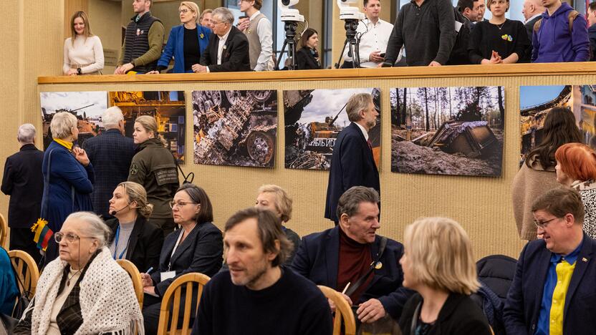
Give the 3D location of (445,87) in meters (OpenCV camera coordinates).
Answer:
(1.05, -0.57, 6.02)

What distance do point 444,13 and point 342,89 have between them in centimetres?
101

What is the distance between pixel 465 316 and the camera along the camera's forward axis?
9.24 feet

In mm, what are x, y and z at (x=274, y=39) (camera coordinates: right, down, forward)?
(-478, -2563, 16766)

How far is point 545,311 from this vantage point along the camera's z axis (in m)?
3.79

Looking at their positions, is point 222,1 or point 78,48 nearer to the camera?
point 78,48

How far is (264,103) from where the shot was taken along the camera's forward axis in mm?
7016

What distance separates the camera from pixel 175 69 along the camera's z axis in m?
8.54

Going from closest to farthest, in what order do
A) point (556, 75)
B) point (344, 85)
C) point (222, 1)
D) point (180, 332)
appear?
point (180, 332) < point (556, 75) < point (344, 85) < point (222, 1)

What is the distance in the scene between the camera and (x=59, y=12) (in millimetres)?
9227

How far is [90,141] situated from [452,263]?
499 centimetres

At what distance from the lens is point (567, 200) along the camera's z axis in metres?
3.65

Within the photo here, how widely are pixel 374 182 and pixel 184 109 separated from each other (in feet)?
7.98

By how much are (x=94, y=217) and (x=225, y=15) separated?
3727 millimetres

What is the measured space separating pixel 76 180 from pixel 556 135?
381 centimetres

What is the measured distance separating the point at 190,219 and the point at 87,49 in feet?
14.2

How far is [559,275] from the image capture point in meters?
3.77

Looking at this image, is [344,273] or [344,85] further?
[344,85]

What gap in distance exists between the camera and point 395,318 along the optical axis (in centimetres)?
423

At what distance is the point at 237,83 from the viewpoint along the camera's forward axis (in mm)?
7195

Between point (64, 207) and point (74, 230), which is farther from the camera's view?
point (64, 207)

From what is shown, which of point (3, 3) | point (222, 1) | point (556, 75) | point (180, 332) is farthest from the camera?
point (222, 1)

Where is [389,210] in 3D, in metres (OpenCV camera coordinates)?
(0.69, 0.32, 6.35)
